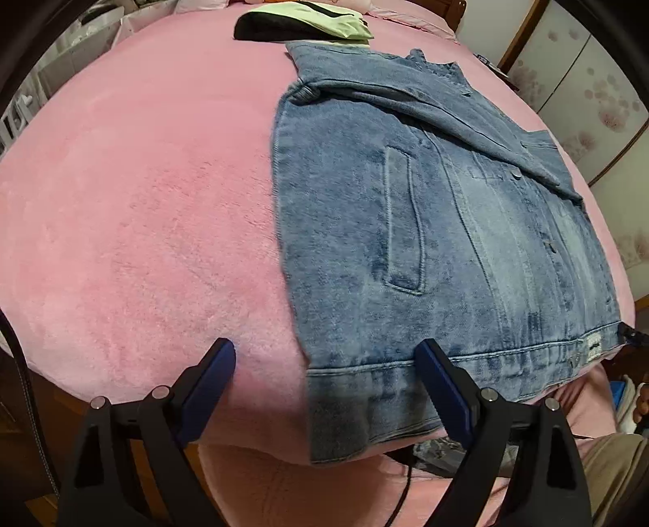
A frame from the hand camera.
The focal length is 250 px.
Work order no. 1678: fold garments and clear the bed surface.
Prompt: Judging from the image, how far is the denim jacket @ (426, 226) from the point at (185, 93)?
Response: Around 0.266 meters

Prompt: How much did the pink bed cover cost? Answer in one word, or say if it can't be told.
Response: Unknown

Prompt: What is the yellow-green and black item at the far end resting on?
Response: It is resting on the pink bed cover.

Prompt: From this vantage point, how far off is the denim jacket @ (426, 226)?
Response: Around 0.149 meters

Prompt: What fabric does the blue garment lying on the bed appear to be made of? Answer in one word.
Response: Denim

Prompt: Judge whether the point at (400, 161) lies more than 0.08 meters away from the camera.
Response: Yes

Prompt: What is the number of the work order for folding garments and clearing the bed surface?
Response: The work order number is 1678.

